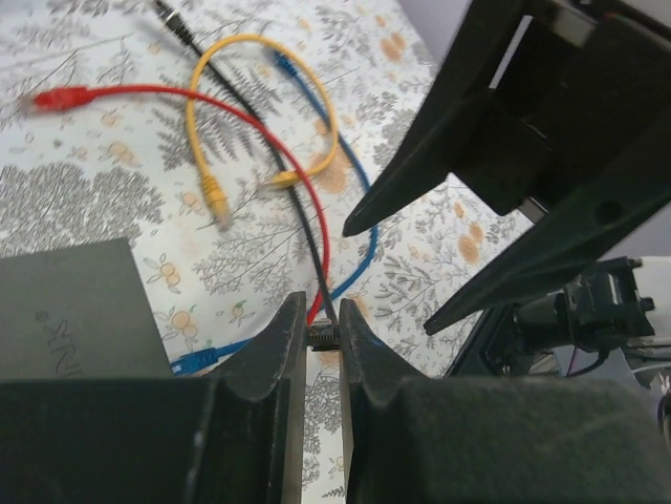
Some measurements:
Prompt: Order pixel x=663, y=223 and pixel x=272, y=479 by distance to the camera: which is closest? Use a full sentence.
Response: For pixel x=663, y=223 versus pixel x=272, y=479, closer to the camera is pixel x=272, y=479.

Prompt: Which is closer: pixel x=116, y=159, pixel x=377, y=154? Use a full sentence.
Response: Comparing how far pixel x=116, y=159 and pixel x=377, y=154 are from the camera, the nearer is pixel x=116, y=159.

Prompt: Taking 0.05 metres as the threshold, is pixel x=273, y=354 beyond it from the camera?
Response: yes

